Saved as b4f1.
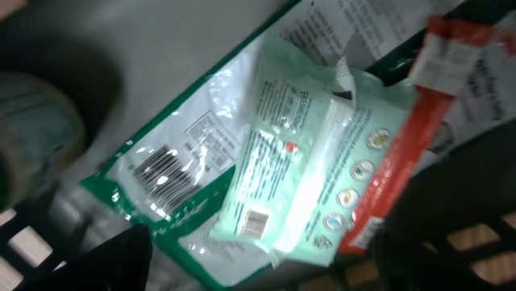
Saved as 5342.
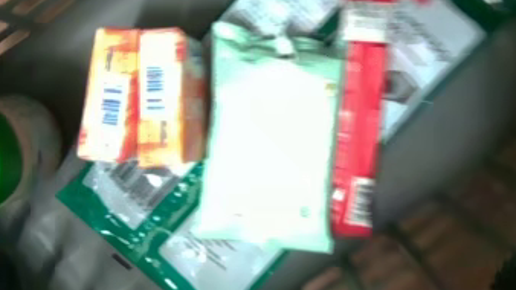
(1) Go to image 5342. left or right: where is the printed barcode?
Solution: right
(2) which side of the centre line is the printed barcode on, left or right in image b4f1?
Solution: left
